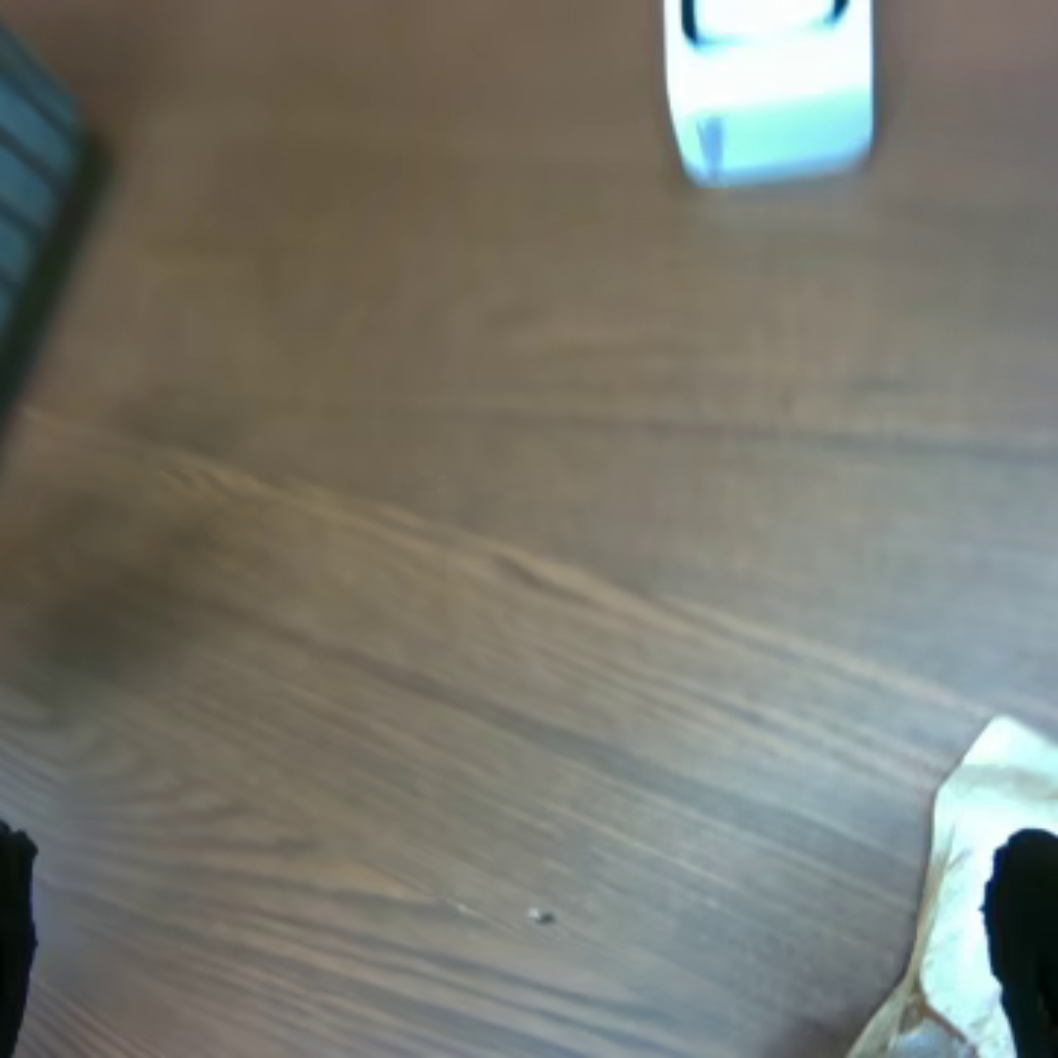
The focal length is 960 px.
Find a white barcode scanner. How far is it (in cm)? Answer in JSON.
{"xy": [765, 57], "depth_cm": 40.6}
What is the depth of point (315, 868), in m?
0.45
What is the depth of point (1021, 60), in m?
0.43
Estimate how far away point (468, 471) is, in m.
0.48
